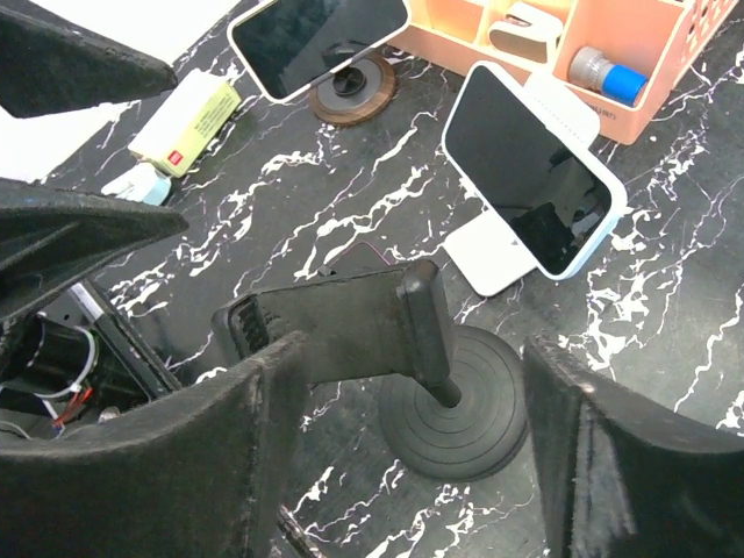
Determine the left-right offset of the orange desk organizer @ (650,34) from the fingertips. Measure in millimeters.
It's 176 millimeters right.
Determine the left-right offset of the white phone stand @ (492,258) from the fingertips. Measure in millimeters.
It's 52 millimeters right.
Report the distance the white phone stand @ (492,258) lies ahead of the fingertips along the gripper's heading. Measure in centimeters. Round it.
Roughly 19 centimeters.
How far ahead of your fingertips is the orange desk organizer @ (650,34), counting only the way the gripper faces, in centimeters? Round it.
32 centimeters or so.
